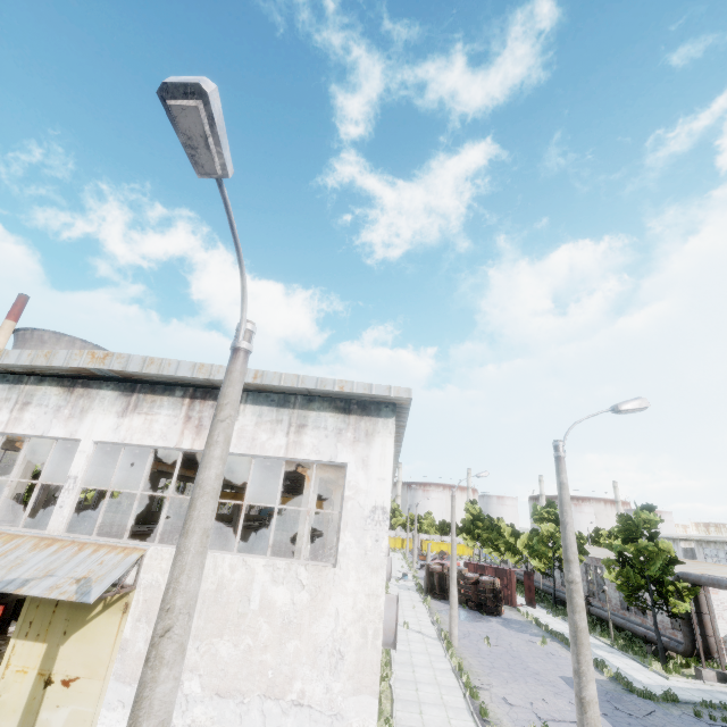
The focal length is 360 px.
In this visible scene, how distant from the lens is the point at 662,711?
1598cm

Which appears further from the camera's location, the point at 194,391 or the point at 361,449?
the point at 194,391

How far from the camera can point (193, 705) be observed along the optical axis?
8.42 meters

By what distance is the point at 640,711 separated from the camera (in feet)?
51.6

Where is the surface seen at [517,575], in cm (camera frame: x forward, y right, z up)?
(4894, 2072, -2852)

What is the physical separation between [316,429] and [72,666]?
808 centimetres

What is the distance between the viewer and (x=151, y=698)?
3.37 meters

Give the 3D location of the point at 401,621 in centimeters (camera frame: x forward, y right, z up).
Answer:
(2583, 270, -1836)

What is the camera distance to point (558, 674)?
19.1 m

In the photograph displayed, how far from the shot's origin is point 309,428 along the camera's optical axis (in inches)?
426

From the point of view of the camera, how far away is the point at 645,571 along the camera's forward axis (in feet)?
75.4

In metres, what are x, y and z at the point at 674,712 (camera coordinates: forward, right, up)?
(15.98, 13.66, -15.36)

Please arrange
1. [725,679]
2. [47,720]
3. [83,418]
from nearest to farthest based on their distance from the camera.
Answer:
[47,720], [83,418], [725,679]

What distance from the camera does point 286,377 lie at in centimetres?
1082

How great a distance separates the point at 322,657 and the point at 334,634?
0.53m

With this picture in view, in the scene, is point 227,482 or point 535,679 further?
point 227,482

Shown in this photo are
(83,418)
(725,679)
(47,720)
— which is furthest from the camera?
(725,679)

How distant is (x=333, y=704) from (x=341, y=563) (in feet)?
9.29

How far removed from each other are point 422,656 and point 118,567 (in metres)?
17.8

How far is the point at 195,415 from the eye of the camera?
11188 mm

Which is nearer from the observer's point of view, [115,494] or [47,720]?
[47,720]

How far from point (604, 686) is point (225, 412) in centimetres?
2472

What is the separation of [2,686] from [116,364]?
8246 millimetres
